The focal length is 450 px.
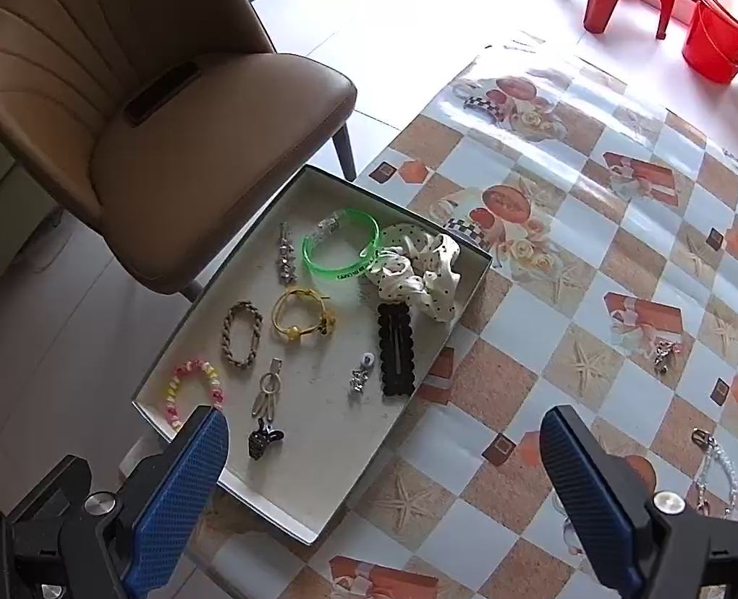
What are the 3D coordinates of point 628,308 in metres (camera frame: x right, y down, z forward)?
(0.255, 0.010, 0.387)

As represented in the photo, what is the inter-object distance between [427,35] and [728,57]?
1.16 meters

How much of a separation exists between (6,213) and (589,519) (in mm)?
1433

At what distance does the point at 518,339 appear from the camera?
38.9cm

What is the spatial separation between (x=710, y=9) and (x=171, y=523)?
73.11 inches

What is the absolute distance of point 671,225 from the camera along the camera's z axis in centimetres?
41.1

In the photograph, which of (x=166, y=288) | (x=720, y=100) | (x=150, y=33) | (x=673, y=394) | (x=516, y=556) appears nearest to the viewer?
(x=516, y=556)

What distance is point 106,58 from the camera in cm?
67.7

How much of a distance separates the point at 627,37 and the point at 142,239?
1764 millimetres

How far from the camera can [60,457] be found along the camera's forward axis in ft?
3.11

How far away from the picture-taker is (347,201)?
17.06 inches

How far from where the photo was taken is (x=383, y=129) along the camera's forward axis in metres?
1.20

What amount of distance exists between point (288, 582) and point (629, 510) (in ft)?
1.13

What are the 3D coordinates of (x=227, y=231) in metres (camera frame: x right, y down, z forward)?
(-0.211, -0.101, 0.635)

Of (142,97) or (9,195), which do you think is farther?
(9,195)

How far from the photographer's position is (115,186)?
66.4 cm

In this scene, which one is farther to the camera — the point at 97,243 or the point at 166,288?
the point at 97,243

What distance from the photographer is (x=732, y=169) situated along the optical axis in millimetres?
418

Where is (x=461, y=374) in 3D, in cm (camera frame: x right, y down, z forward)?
(8.1, 6.6, 38.3)

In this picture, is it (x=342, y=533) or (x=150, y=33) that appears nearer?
(x=342, y=533)

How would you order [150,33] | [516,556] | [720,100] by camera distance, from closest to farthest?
[516,556], [150,33], [720,100]

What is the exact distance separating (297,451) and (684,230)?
0.47m

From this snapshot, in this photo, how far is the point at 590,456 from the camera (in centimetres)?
8.9
